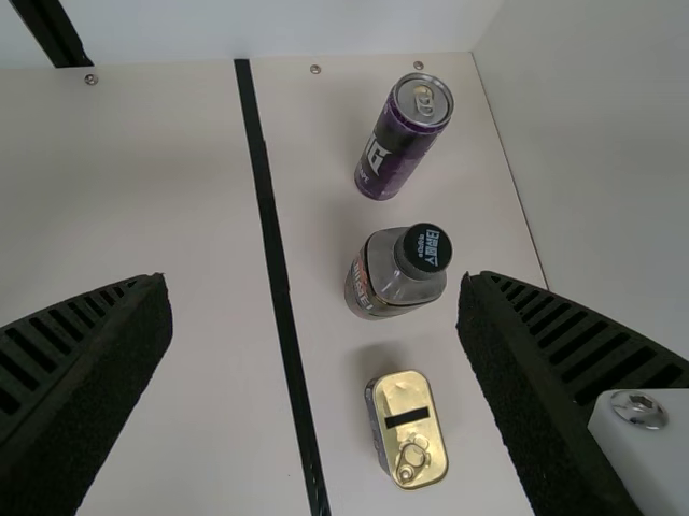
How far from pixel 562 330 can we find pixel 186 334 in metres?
0.388

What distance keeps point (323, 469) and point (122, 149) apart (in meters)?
0.391

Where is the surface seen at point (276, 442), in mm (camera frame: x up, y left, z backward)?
(-176, 66, -401)

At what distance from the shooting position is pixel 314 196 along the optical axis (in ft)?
1.574

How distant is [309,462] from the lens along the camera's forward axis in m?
0.401

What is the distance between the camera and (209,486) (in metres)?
0.380

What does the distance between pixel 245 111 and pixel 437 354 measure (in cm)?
35.2

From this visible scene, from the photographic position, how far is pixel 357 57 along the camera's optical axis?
1.791 feet

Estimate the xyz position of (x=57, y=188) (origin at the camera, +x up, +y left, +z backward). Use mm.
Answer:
(71, 295, -429)

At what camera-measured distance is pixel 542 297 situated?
0.095 metres

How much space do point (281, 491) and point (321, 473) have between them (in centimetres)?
4.0

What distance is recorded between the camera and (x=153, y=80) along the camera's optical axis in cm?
48.3

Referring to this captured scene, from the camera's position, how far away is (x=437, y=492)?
0.415m

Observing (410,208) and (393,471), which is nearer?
(393,471)

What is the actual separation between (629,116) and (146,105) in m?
0.491

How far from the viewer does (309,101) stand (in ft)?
1.685

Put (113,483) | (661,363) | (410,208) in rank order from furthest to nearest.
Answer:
1. (410,208)
2. (113,483)
3. (661,363)

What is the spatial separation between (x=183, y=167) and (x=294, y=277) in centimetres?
17.2

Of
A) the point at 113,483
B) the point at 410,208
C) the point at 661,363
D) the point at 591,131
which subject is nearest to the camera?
the point at 661,363

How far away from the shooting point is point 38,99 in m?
0.452

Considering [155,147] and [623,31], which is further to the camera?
[155,147]

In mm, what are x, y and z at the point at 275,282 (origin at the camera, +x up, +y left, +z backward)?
(-26, 73, -444)
